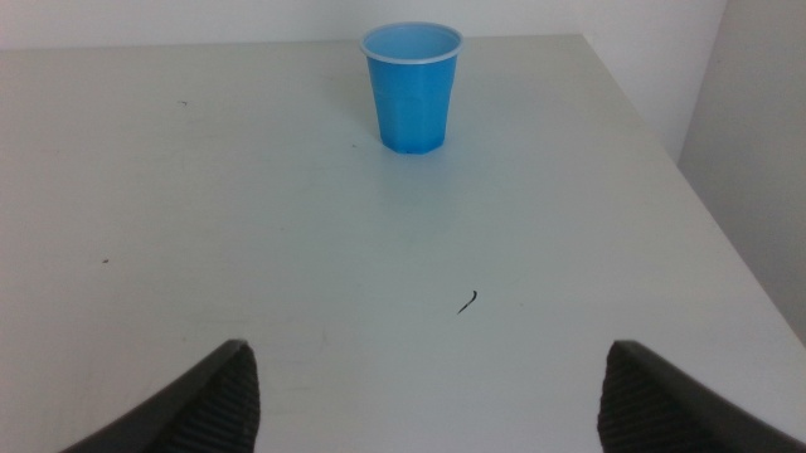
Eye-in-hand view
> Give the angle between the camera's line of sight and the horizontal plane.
38 degrees.
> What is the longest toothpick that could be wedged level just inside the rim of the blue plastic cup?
63 millimeters.
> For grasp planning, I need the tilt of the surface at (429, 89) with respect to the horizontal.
77 degrees.
